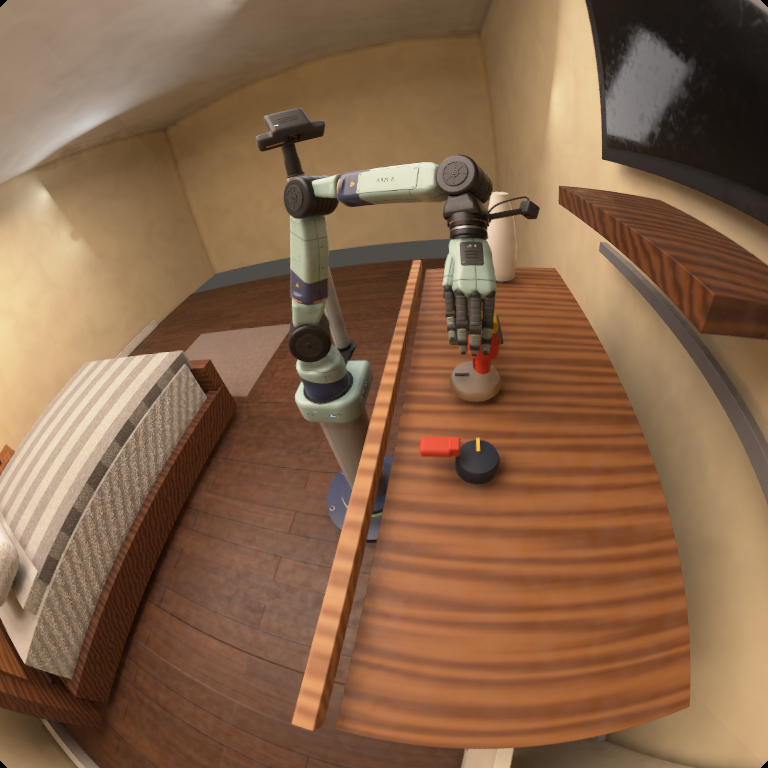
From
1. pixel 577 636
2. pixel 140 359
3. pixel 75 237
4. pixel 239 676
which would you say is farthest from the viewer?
pixel 75 237

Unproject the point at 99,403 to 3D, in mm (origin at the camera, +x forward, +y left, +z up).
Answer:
(1511, 1822, -125)

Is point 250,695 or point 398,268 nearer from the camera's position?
point 250,695

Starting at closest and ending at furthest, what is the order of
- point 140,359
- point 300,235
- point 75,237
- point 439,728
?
point 439,728 → point 300,235 → point 140,359 → point 75,237

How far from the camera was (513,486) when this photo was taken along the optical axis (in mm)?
485

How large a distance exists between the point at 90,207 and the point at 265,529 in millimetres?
4512

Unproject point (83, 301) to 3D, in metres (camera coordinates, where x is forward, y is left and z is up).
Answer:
(2.707, 3.738, 1.026)

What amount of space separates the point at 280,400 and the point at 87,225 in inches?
147.20

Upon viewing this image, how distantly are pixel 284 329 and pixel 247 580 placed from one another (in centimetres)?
227.0

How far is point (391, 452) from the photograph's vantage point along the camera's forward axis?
174.1cm

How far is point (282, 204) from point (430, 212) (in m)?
2.212

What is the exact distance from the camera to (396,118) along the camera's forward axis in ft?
10.392

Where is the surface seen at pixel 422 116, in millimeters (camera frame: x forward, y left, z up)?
(3099, -486, 3378)

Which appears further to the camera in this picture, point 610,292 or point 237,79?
point 237,79

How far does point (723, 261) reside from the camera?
252 mm

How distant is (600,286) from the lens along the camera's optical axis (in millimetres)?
1159

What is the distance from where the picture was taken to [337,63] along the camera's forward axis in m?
2.670

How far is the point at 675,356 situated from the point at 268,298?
3.877 meters

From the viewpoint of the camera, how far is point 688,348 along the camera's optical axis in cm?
51.7

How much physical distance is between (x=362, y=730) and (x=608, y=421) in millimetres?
664

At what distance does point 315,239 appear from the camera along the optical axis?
2.272 ft

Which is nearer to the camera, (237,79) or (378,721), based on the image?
(378,721)

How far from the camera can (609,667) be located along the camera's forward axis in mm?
233
